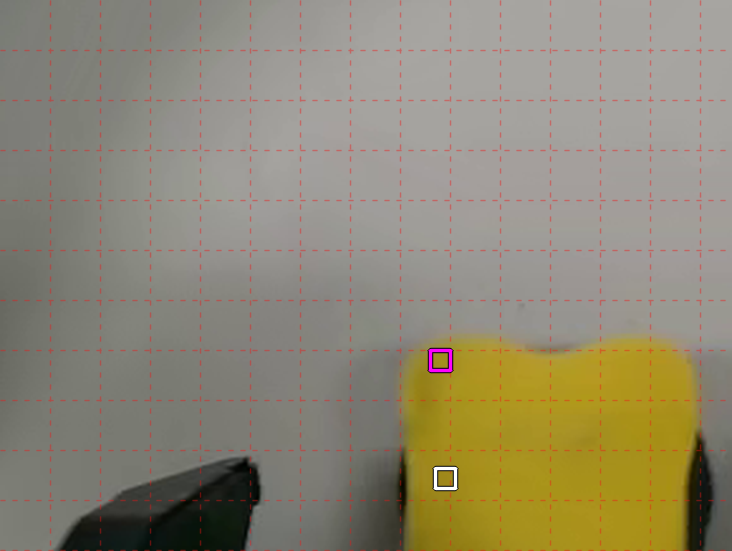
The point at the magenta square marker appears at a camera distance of 120mm.
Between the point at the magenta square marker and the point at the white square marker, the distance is 17mm.
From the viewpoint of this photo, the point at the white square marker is 108mm away.
